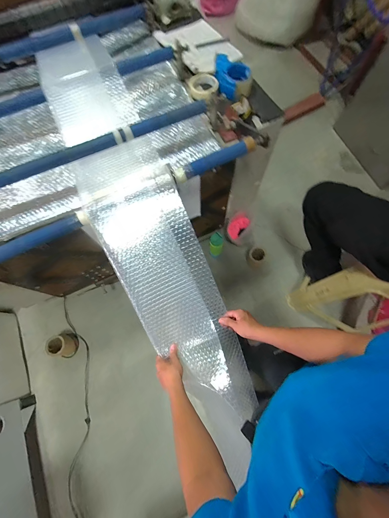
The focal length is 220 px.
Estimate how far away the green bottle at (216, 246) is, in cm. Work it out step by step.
Opposite edges: (216, 231), (216, 257)
Real span ≈ 14.6 cm
Apparent span = 257 - 231 = 26 px
Distance from the camera = focal length · real span / apparent span = 220 · 14.6 / 26 = 123.5 cm
